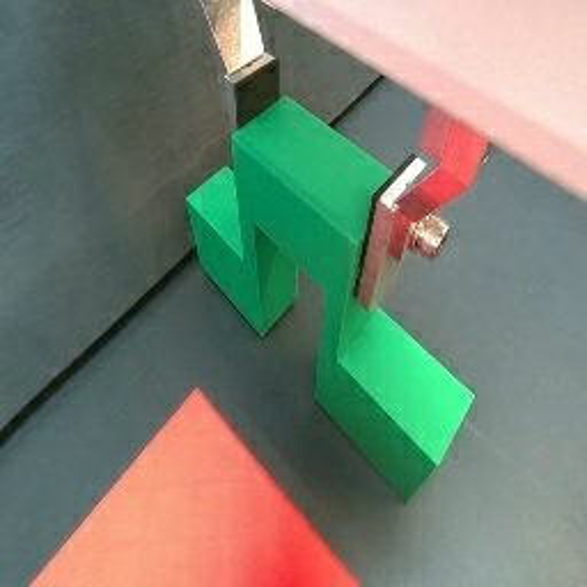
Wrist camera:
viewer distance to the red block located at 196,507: 4.8 in
